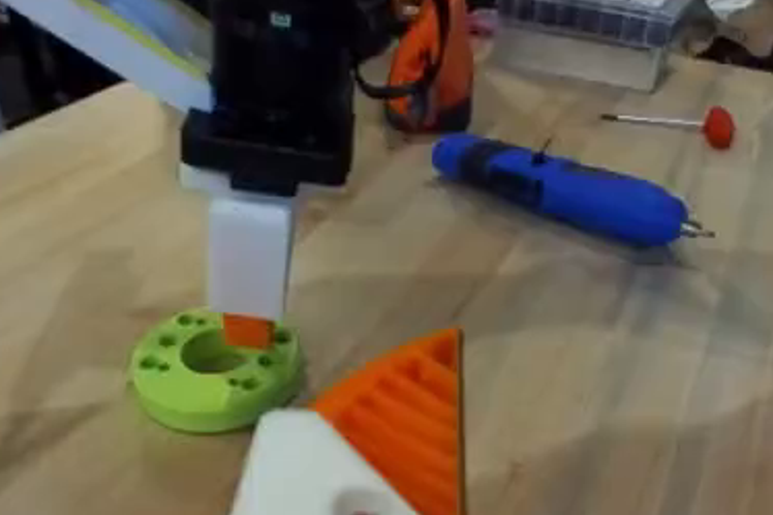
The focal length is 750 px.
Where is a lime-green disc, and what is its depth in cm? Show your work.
Pixel: (209, 383)
Endpoints: (130, 356), (296, 392)
Apparent size = sqrt((296 - 130)^2 + (392 - 356)^2) = 170 px
Real size ≈ 8.9 cm
Depth = focal length * real size / apparent size = 750 * 8.9 / 170 = 39.3 cm
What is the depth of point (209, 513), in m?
0.35
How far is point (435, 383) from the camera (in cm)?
17.0
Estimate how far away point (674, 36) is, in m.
0.78
